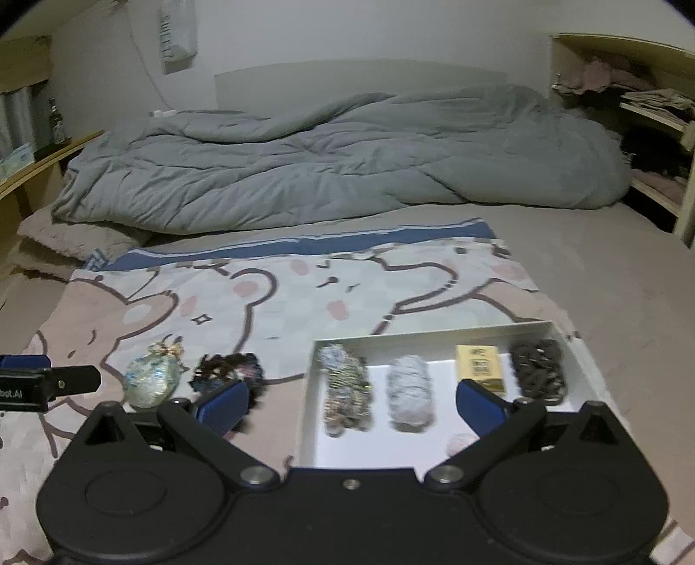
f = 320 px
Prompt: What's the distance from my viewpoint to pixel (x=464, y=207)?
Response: 30.6 inches

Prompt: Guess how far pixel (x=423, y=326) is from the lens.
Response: 17.6 inches

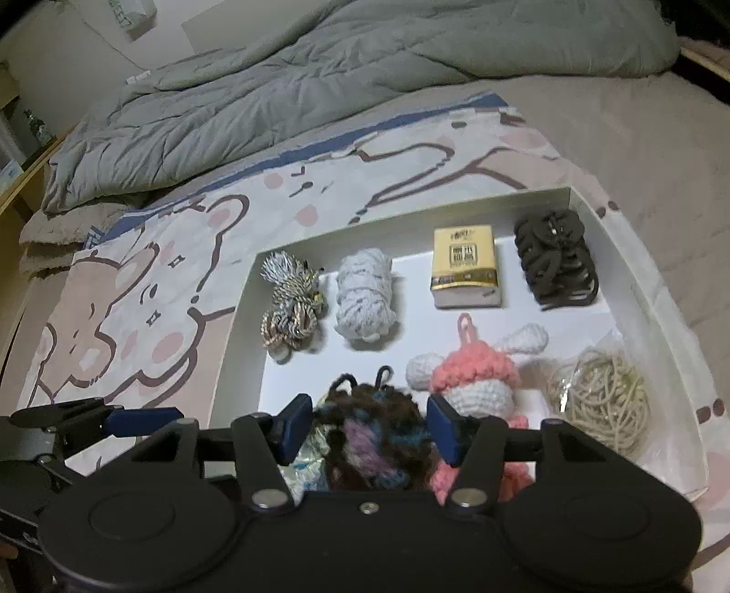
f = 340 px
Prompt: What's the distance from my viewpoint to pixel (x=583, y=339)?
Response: 8.9 inches

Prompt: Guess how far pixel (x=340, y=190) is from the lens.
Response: 16.8 inches

